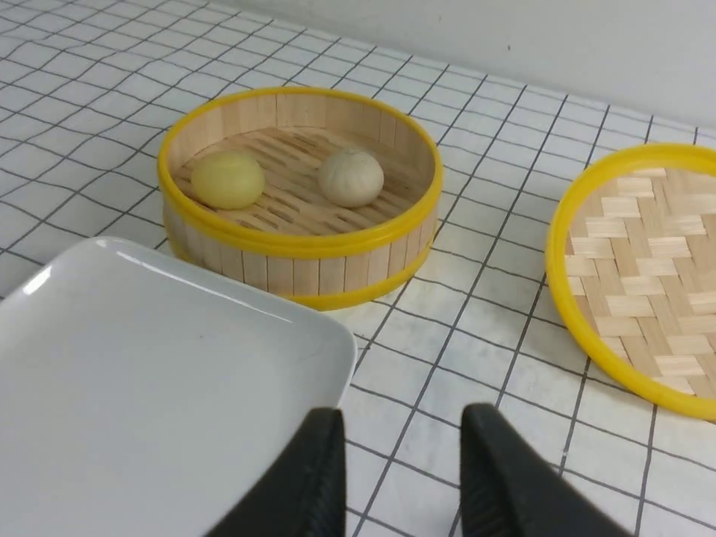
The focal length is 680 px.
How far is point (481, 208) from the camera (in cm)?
60.8
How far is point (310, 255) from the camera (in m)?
0.46
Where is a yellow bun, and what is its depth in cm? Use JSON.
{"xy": [227, 172], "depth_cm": 52.1}
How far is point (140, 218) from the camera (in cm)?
56.3
